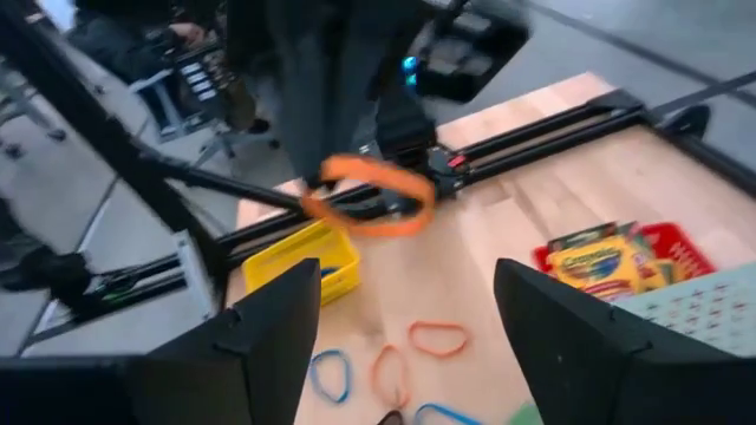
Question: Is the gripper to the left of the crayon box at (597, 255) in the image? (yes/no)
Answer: yes

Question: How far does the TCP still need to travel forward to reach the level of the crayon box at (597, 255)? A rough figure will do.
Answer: ~26 centimetres

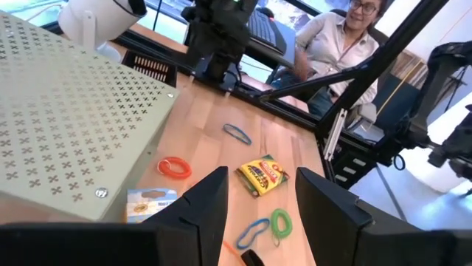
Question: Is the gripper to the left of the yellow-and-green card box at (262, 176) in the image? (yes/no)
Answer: yes

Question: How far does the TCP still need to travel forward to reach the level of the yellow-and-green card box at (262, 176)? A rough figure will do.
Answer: ~33 centimetres

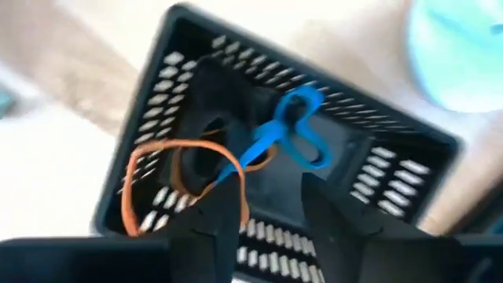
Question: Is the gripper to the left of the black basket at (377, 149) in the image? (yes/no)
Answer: yes

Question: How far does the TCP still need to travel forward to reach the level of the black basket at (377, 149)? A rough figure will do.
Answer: ~6 centimetres

